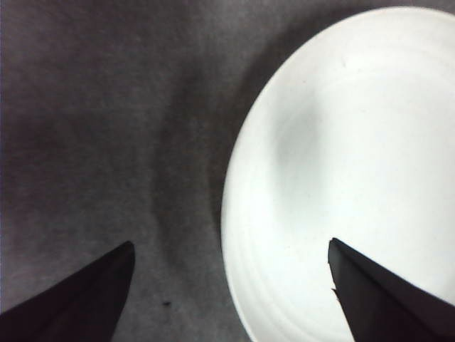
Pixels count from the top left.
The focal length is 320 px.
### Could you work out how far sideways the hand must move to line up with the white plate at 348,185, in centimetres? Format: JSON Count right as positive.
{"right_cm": 6.3}

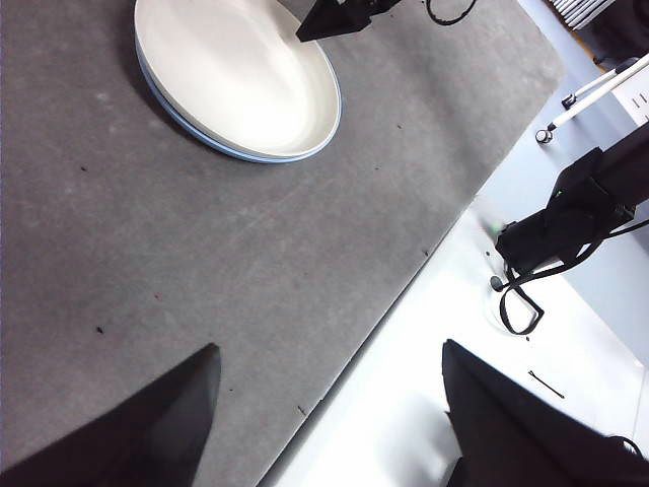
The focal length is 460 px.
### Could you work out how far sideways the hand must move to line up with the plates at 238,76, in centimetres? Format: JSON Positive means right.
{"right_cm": -9.2}

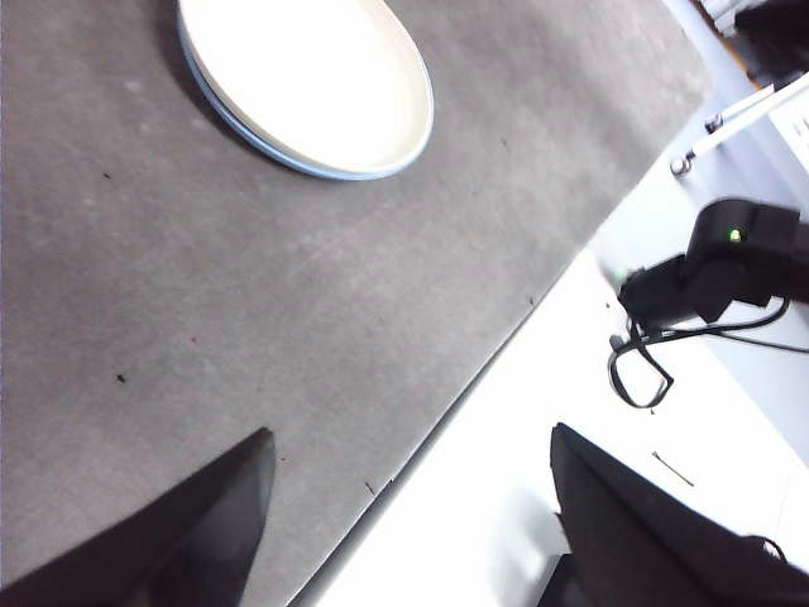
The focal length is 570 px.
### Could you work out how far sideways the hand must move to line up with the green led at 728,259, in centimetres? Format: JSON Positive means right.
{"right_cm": 24.4}

